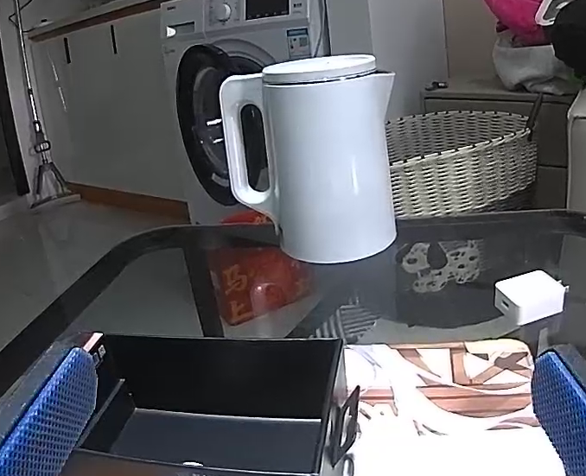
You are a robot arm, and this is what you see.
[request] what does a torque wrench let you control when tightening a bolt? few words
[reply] the tightening torque applied
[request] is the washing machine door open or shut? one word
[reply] Open
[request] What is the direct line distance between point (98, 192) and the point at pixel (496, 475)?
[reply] 239.6 cm
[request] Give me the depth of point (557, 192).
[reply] 124.0 cm
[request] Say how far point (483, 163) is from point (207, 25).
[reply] 92.2 cm
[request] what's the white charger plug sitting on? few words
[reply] a dark glass tabletop
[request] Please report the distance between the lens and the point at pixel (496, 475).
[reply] 29.1 cm
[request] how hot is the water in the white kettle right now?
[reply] Can't tell the water temperature from a photo.
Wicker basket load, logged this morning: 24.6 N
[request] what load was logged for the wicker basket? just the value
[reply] 24.6 N
